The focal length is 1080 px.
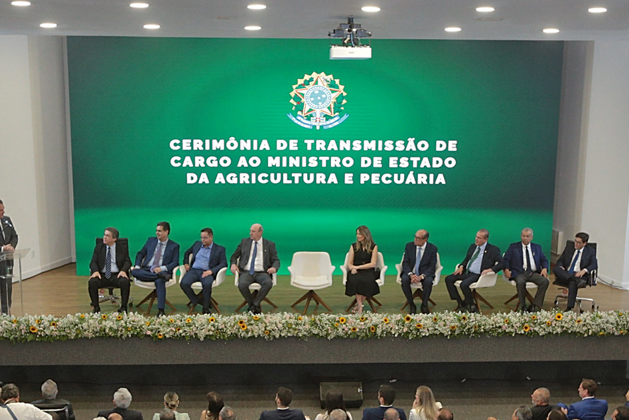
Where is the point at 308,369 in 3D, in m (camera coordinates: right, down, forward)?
(-0.06, 1.82, 12.21)

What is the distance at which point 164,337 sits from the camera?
11709 millimetres

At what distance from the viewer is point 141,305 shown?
518 inches

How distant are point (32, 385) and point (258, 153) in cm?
604

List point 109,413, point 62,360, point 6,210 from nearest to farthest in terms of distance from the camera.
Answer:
1. point 109,413
2. point 62,360
3. point 6,210

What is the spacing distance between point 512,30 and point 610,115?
191 inches

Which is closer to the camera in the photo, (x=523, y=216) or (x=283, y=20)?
(x=283, y=20)

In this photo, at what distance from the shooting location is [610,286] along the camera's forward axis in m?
15.1

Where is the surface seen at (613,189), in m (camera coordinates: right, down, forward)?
(4.24, -0.28, 15.23)

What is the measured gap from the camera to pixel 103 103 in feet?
54.0

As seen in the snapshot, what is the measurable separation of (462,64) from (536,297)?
16.2 ft

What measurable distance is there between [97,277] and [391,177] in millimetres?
5755

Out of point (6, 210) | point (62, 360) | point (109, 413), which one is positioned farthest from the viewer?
point (6, 210)

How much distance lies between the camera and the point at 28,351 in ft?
38.0

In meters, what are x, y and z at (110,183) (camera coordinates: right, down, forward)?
(-3.11, -0.39, 16.59)

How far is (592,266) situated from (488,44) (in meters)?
5.14

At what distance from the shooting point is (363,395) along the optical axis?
12.0 meters

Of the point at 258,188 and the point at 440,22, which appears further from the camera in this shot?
the point at 258,188

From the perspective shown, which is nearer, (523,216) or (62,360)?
(62,360)

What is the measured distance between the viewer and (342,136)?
16.8m

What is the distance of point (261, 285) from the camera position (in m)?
12.9

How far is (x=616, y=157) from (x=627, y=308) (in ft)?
8.34

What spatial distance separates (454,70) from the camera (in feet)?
54.8
